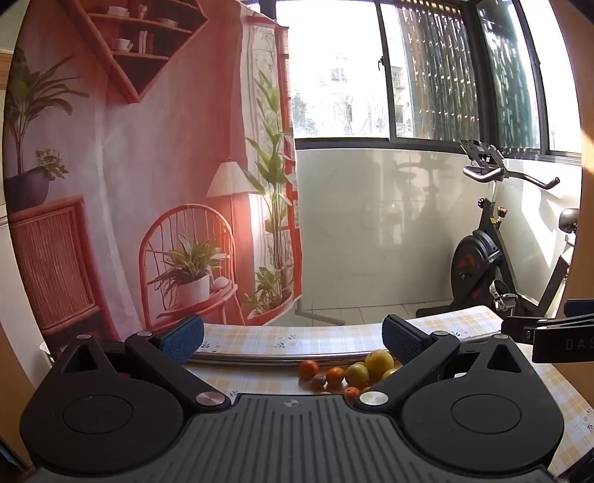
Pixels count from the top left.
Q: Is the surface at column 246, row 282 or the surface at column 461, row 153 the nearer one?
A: surface at column 246, row 282
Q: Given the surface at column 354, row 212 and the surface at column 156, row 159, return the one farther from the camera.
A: surface at column 354, row 212
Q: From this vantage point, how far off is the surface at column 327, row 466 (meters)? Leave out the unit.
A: 0.04
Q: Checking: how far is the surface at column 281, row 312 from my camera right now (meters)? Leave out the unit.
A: 1.34
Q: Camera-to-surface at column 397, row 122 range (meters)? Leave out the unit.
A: 1.51
